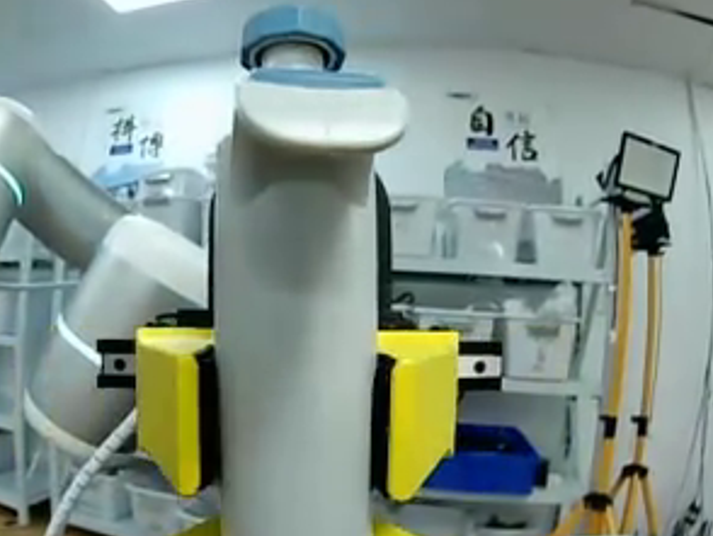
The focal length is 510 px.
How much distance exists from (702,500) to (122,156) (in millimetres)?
3764

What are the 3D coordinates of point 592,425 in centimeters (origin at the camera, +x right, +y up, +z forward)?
(111.7, -69.0, 211.9)

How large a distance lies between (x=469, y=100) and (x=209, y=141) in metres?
1.388

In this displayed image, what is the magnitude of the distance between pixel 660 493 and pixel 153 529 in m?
2.483

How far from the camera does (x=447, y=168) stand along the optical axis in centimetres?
247.6

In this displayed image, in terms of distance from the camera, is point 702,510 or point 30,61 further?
point 30,61

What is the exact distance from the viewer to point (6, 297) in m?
2.109

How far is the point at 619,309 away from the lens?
1.667 m

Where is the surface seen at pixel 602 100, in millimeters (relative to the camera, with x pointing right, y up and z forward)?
(1338, 931, 2448)

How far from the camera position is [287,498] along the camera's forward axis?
0.079 metres

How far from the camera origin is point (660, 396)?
2.194 m

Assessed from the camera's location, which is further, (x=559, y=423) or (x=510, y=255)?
(x=559, y=423)

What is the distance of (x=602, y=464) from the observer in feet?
5.266

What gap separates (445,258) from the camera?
2.055 metres

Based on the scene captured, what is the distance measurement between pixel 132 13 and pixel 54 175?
7.594ft

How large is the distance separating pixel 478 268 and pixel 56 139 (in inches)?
104.60

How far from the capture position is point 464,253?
1.931m

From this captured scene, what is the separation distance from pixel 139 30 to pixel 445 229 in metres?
1.955

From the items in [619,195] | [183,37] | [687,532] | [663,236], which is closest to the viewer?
[619,195]

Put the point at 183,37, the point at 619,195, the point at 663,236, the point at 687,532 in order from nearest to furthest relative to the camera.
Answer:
the point at 619,195 → the point at 663,236 → the point at 687,532 → the point at 183,37

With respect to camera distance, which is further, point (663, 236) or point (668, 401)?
point (668, 401)

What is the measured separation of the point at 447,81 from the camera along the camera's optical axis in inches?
100.38

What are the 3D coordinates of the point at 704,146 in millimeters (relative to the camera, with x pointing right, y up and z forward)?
(1969, 742, 2349)
